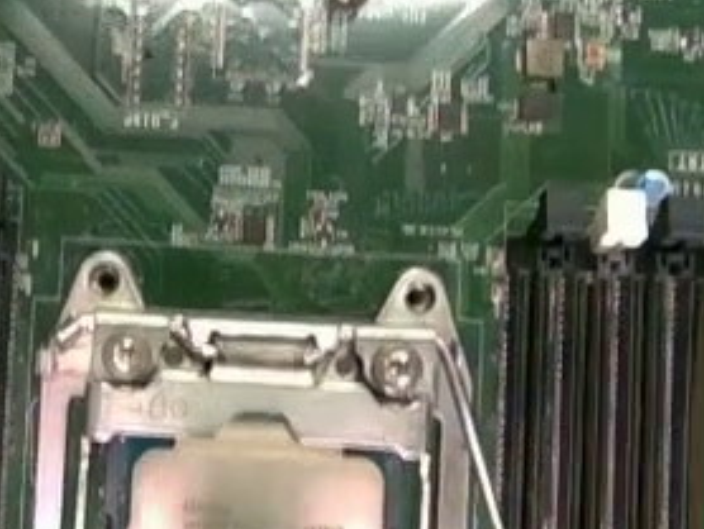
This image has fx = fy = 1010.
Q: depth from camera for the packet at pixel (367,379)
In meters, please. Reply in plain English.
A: This photo doesn't show any packet.
Q: Please report the distance between the lens and the point at (208,3). In meters, please. Reply in plain English.
A: Maybe 0.179 metres.
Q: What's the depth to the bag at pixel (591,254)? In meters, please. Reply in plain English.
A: This photo doesn't show any bag.
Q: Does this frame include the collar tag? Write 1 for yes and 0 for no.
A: 0
Q: Give me the depth of the point at (251,122). In meters, please. Reply in plain English.
A: 0.179 metres.
